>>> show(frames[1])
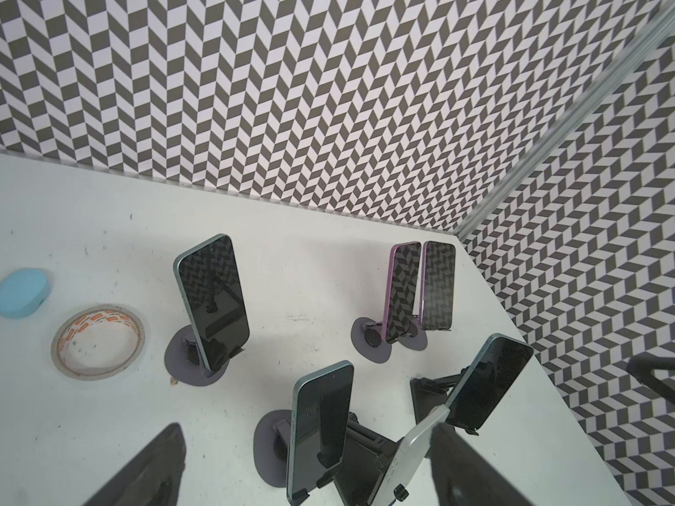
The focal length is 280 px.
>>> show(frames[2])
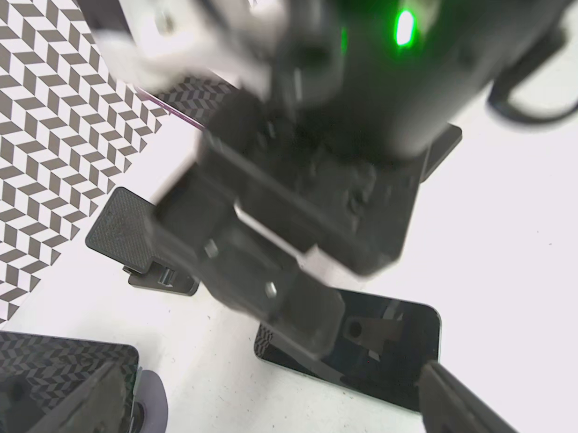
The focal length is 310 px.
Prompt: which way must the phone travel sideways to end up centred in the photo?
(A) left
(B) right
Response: A

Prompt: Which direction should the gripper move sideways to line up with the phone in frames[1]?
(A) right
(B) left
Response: B

